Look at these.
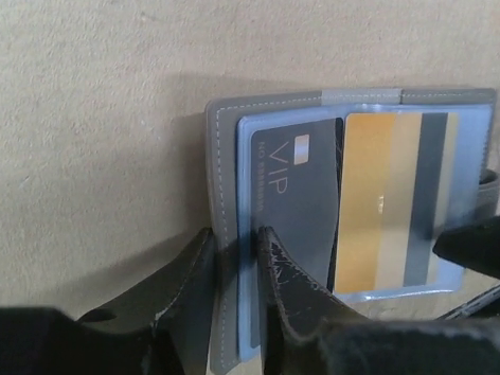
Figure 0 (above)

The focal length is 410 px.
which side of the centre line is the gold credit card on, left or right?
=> Right
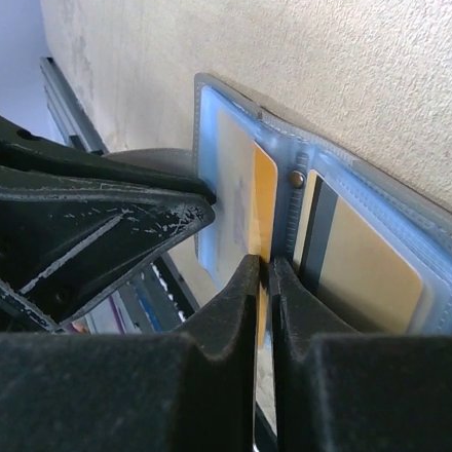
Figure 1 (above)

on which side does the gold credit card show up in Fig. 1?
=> Right
